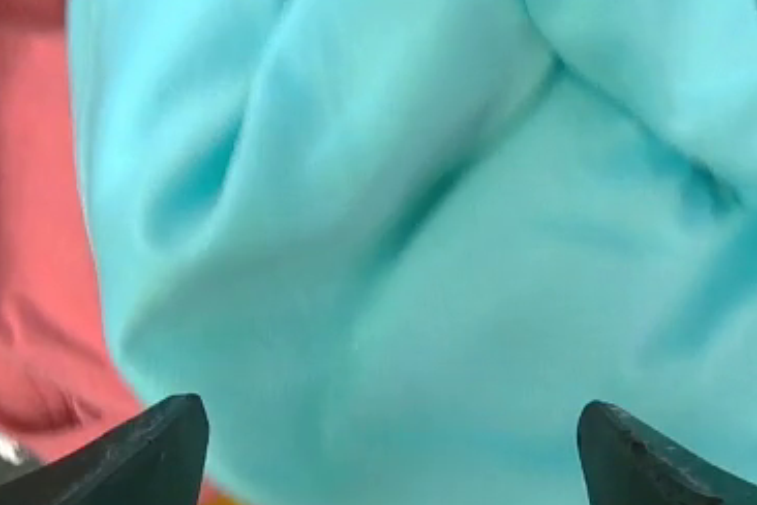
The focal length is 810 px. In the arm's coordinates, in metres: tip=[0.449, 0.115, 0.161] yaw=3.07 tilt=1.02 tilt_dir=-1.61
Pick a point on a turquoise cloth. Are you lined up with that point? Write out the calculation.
Turquoise cloth: pixel (489, 125)
Where the gripper would land if it went straight down: (403, 433)
Offset right in the picture: about 0.020 m
Offset up in the picture: about 0.071 m
Picture right, in the arm's axes = (cos(yaw), sin(yaw)) = (cos(3.07), sin(3.07)) = (-0.997, 0.072)
Picture up, in the arm's axes = (-sin(yaw), cos(yaw)) = (-0.072, -0.997)
Move = offset right * picture right + offset up * picture up = 0.020 * (-0.997, 0.072) + 0.071 * (-0.072, -0.997) = (-0.025, -0.069) m
New position = tip + move = (0.449, 0.115) + (-0.025, -0.069) = (0.424, 0.046) m
Distance to move = sqrt((-0.025)^2 + (-0.069)^2) = 0.073 m
Lined up (within 0.02 m)? 0.073 >= 0.02, so no
